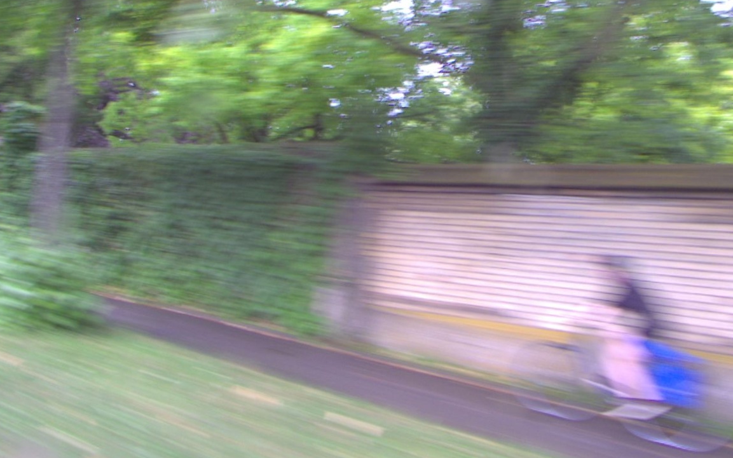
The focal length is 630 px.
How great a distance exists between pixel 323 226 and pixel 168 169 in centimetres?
321

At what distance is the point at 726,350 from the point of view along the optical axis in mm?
6022

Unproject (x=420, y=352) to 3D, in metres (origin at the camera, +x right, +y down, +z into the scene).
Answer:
(0.68, 1.50, 7.79)

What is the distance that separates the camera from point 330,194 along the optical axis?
8676 mm

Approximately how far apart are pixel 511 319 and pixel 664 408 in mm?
2183

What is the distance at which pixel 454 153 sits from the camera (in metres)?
25.7

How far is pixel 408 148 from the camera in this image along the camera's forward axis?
2363 centimetres

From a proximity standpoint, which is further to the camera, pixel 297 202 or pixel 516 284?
pixel 297 202

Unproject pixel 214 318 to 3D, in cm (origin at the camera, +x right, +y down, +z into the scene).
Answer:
(-226, 130, 943)

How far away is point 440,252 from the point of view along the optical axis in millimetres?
7892

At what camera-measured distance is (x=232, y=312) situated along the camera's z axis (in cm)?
938

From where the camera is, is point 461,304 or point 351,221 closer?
point 461,304

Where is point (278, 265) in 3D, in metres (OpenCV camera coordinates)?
(-1.28, 0.51, 9.24)

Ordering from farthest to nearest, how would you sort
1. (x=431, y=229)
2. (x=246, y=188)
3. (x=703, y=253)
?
(x=246, y=188) → (x=431, y=229) → (x=703, y=253)

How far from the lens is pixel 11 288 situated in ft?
20.0

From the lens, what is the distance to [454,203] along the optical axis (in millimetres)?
7825

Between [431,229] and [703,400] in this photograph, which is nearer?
[703,400]

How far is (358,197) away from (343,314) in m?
1.51

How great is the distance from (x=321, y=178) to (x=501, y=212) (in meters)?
2.65

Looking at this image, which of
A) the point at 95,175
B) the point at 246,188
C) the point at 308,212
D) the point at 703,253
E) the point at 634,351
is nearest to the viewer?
the point at 634,351

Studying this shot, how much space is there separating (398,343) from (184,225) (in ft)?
14.4

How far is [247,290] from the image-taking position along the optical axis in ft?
31.3

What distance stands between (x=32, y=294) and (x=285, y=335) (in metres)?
3.40
